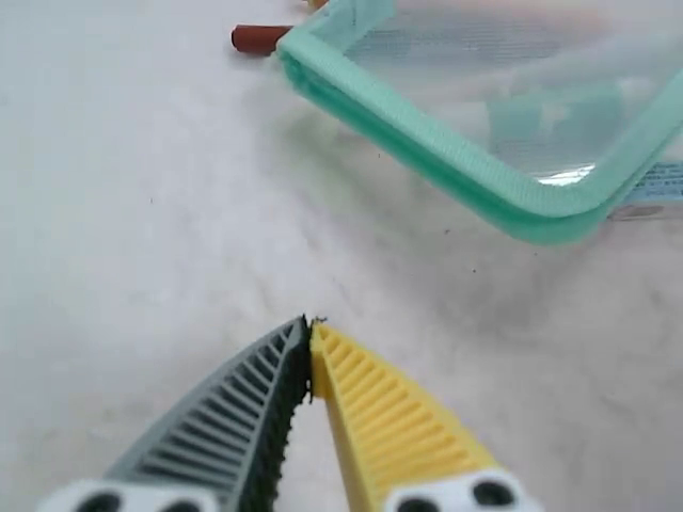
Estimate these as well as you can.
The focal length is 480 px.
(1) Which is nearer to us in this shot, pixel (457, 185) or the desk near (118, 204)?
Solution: pixel (457, 185)
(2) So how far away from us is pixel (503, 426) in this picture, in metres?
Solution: 0.156 metres
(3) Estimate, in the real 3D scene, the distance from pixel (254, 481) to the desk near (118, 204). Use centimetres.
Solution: 16.8 centimetres
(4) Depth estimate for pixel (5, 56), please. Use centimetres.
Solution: 26.0 centimetres
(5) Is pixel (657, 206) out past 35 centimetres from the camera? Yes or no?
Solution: no
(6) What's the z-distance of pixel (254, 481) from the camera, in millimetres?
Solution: 82 millimetres
